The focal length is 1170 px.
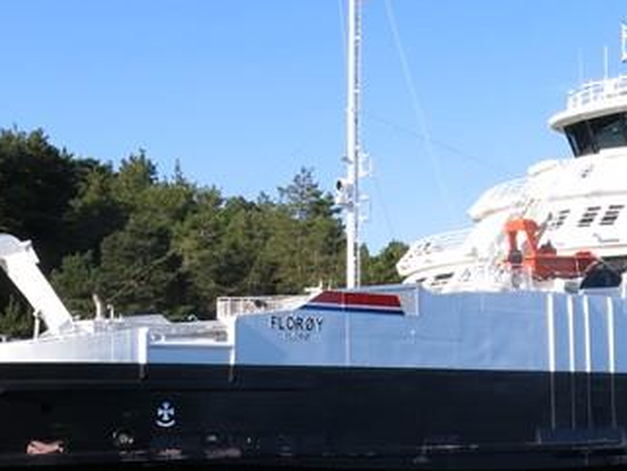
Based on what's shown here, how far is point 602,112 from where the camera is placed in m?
30.8

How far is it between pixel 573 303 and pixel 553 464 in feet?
10.8

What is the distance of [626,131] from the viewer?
30678 mm

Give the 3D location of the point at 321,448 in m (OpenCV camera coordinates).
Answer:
(0.15, 3.69, 20.29)

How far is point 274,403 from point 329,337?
1.53 meters

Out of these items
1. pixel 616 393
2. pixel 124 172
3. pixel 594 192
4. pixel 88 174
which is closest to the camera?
pixel 616 393

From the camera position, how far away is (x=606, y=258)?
1043 inches

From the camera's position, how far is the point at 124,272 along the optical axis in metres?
47.8

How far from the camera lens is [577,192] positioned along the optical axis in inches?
1150

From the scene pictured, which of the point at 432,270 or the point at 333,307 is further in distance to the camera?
the point at 432,270

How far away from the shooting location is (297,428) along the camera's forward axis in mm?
20117

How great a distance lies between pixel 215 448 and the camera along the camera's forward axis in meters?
19.5

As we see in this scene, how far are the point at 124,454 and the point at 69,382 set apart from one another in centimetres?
143

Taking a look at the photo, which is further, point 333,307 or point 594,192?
point 594,192

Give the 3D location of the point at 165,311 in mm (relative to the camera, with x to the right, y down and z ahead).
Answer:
(-6149, 3255, 50831)

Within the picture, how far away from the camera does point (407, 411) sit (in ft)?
69.6

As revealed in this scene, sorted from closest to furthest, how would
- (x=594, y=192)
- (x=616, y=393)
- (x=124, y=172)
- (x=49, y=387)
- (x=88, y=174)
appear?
(x=49, y=387)
(x=616, y=393)
(x=594, y=192)
(x=88, y=174)
(x=124, y=172)

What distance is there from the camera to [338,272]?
59543 mm

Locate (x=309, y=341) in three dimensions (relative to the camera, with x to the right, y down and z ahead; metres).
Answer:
(-0.05, 1.83, 20.38)

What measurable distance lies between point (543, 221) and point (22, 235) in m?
23.9

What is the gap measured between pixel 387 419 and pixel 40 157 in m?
29.6

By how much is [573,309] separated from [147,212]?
4456cm

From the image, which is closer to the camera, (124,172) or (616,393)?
(616,393)
